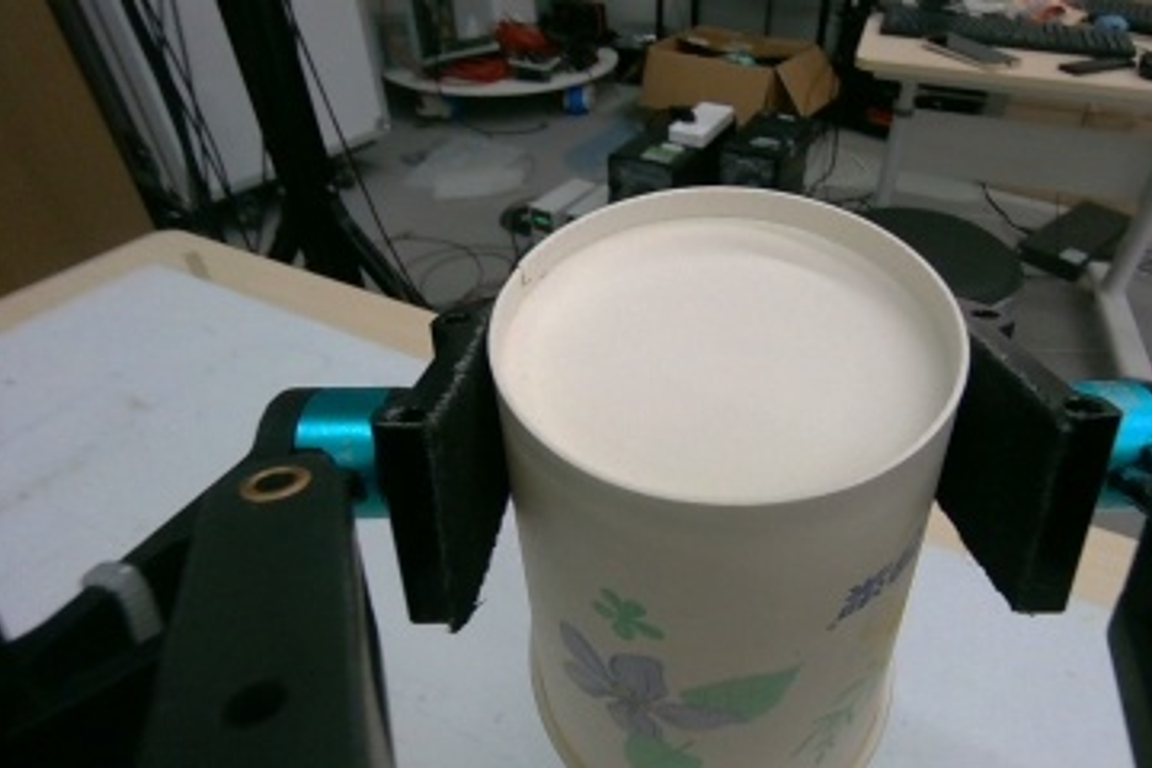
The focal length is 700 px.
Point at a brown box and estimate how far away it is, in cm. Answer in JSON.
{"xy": [785, 81], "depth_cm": 240.2}
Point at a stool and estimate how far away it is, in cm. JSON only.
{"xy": [977, 264], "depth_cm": 106.6}
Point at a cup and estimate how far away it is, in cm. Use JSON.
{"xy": [728, 331], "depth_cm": 9.6}
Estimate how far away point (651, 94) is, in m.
2.59
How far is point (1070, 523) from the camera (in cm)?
8.0
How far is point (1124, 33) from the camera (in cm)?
119.9
